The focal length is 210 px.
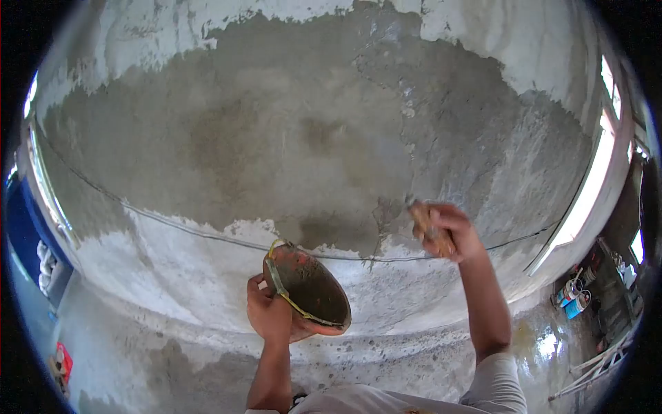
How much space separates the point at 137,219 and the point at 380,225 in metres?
0.965

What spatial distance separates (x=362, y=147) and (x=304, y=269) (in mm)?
403

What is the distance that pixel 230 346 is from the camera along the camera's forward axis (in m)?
1.270

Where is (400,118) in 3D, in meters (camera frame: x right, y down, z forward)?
(0.167, -0.222, 0.458)

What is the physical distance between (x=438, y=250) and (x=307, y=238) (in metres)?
0.457

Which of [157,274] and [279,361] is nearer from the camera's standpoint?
[279,361]

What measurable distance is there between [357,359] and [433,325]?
659mm

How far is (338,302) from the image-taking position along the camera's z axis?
2.011 ft

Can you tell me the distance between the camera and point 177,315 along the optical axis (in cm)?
116.3

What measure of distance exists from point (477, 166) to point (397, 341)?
4.629 feet

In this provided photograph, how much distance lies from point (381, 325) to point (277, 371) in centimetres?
112.7

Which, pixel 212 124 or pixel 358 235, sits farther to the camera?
pixel 358 235

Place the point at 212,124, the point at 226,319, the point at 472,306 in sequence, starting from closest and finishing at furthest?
1. the point at 472,306
2. the point at 212,124
3. the point at 226,319

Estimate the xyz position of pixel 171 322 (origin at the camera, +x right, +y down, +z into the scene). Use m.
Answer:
(-1.317, 0.918, 1.200)

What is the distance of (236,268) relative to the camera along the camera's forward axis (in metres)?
0.805

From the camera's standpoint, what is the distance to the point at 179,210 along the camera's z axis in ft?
1.998

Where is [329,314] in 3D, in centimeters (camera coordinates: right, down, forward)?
(-0.4, 32.3, 60.7)

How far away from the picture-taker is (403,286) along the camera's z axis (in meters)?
0.909

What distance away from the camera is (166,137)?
44.2 centimetres

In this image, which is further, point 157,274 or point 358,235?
point 157,274

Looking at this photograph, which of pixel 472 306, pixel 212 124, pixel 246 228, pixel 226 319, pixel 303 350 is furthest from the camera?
pixel 303 350

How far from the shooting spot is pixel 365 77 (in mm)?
399

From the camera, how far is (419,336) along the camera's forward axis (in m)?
1.373
